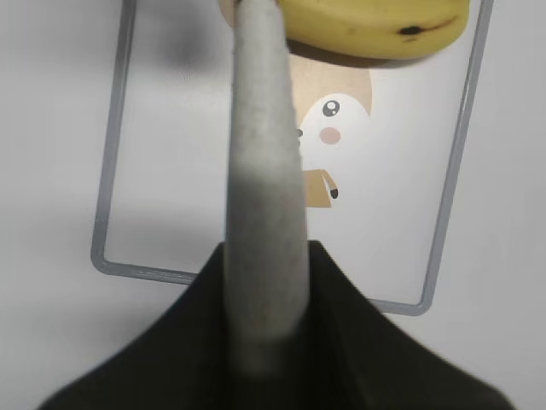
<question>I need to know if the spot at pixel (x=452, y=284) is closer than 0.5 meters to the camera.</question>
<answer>yes</answer>
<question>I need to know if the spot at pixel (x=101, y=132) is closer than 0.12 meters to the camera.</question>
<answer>no</answer>
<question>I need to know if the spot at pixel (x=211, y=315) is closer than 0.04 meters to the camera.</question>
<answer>no</answer>
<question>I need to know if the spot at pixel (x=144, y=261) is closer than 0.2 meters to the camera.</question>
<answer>no</answer>
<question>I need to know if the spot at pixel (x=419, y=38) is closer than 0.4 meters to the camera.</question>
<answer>yes</answer>
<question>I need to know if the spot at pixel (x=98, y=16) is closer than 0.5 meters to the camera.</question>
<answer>yes</answer>
